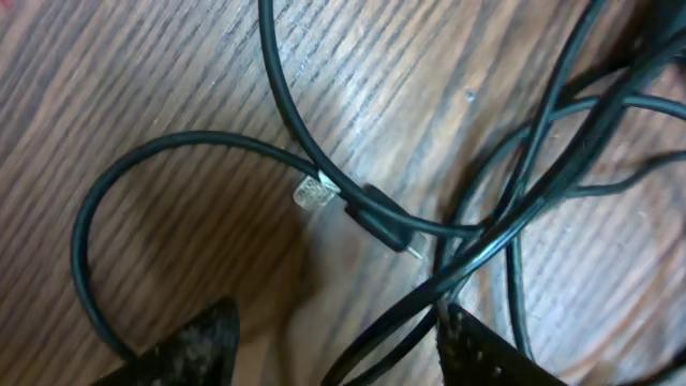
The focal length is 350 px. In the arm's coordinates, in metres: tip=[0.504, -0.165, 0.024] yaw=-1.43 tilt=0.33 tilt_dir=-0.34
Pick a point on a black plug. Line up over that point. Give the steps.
Black plug: pixel (382, 219)
Where the gripper would land: (329, 279)
Offset right in the picture ~ 0.016 m
Offset up in the picture ~ 0.022 m
Picture right, in the arm's axes = (cos(yaw), sin(yaw)) = (cos(-1.43), sin(-1.43)) = (0.140, -0.990)
Picture up, in the arm's axes = (-sin(yaw), cos(yaw)) = (0.990, 0.140)
Move = offset right * picture right + offset up * picture up = 0.016 * (0.140, -0.990) + 0.022 * (0.990, 0.140) = (0.024, -0.013) m
Target = tip + move = (0.504, -0.165) + (0.024, -0.013) = (0.528, -0.178) m
Length of the move = sqrt(0.024**2 + (-0.013)**2) = 0.027 m
Lined up before the move (within 0.02 m)? 0.027 >= 0.02, so no
